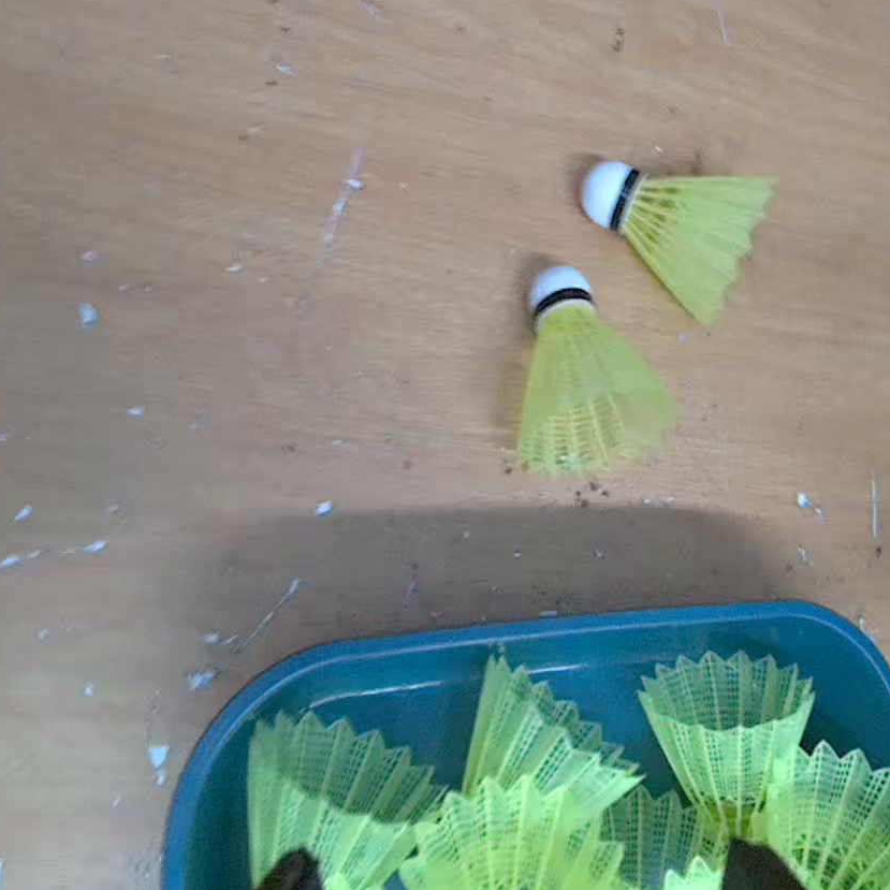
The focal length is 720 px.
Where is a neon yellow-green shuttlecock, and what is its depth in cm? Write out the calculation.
Location: (727, 709)
Edges: (685, 792), (748, 656)
Size in the image = √((748 − 685)² + (792 − 656)²) = 150 px
Physical size ≈ 5.0 cm
Distance = focal length × physical size / size in the image = 720 × 5.0 / 150 = 24.0 cm
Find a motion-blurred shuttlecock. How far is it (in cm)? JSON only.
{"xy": [863, 847], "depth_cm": 23.9}
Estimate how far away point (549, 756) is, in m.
0.230
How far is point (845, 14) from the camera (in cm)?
40.3
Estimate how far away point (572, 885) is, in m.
0.216
